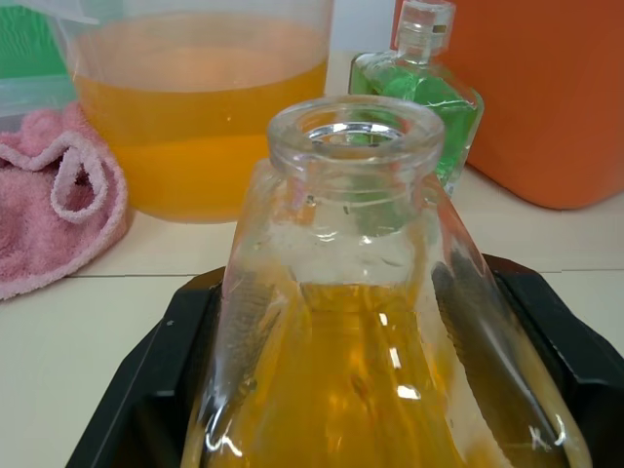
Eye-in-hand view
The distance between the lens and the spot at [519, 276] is 7.2 centimeters.
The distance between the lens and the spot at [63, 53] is 20.0 centimeters.
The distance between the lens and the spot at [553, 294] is 6.8 centimeters.
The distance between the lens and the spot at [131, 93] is 20.1 centimeters.
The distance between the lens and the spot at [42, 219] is 21.8 centimeters.
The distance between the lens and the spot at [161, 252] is 23.4 centimeters.
